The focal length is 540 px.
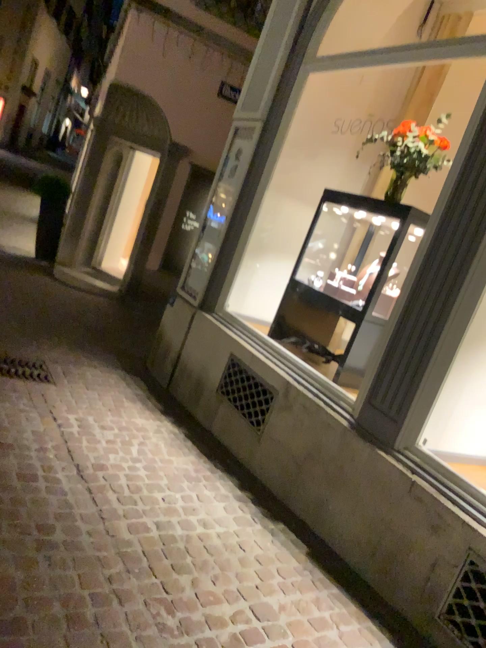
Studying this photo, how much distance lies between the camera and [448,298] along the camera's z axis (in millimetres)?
2584

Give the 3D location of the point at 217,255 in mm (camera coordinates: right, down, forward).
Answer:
(-204, -509, 4500)

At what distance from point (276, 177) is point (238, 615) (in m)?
3.16

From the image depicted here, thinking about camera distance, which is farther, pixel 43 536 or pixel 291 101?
pixel 291 101

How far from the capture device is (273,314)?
438cm

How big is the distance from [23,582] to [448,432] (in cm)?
200

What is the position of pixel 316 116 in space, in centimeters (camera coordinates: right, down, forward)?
(58, -158, 428)

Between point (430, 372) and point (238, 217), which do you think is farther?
point (238, 217)

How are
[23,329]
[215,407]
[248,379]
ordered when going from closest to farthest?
[248,379] → [215,407] → [23,329]

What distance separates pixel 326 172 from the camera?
4449mm

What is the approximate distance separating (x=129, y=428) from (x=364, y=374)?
1.56 m

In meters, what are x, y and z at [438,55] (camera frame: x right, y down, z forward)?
(1.05, -1.41, 2.92)

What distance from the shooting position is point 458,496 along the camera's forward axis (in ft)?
7.66

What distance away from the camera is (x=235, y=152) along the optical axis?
178 inches

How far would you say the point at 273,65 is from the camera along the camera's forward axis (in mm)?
4359

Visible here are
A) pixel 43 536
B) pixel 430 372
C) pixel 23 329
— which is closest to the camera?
pixel 43 536

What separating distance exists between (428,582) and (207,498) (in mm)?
1154

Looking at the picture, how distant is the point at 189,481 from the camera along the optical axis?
10.0 feet

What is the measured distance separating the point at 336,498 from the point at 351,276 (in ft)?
6.99

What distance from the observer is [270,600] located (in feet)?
7.16

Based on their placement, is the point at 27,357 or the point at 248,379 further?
the point at 27,357

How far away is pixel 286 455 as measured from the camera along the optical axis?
126 inches

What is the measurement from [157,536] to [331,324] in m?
2.53
